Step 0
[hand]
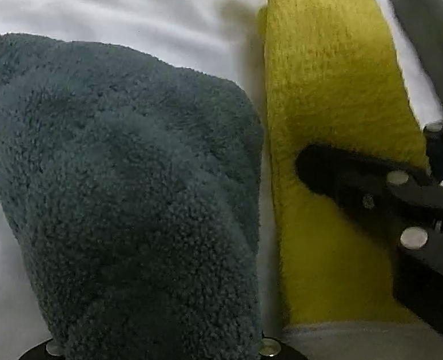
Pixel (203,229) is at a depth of 6.3 cm.
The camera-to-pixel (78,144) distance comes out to 6.3 cm.
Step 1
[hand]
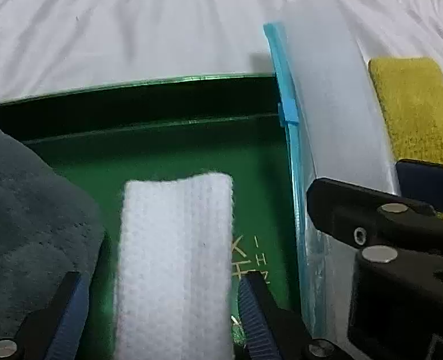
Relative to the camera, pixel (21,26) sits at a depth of 23.2 cm.
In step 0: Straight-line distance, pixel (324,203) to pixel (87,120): 8.9 cm.
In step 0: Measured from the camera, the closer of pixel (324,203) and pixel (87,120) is pixel (87,120).
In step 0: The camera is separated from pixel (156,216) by 6.1 cm.
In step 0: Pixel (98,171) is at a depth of 6.1 cm.
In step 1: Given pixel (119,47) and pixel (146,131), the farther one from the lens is pixel (119,47).
